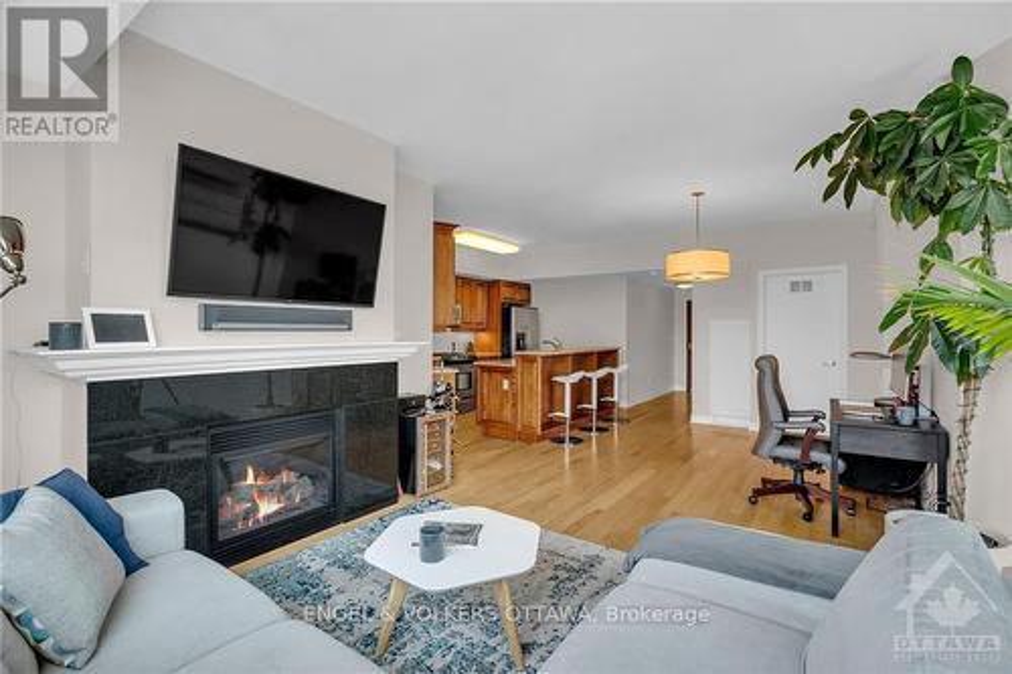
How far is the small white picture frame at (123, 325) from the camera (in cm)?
202.5
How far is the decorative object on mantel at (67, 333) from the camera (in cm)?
182.2
